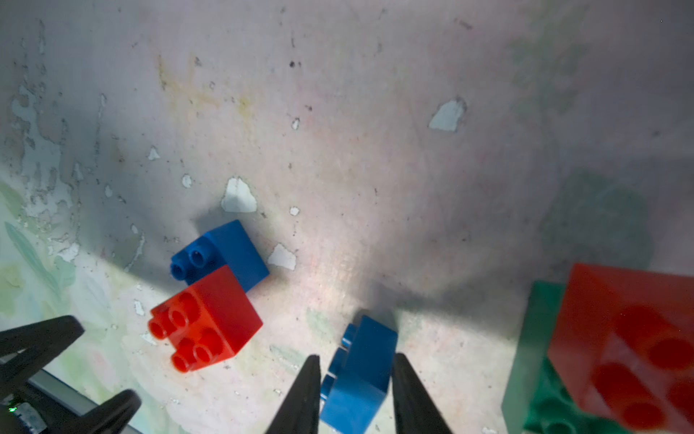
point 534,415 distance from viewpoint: 8.8 centimeters
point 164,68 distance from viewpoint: 11.7 centimeters
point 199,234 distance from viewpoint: 13.9 centimeters
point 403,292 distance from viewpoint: 11.1 centimeters
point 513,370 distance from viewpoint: 10.4 centimeters
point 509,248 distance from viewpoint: 9.3 centimeters
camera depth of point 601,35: 7.1 centimeters
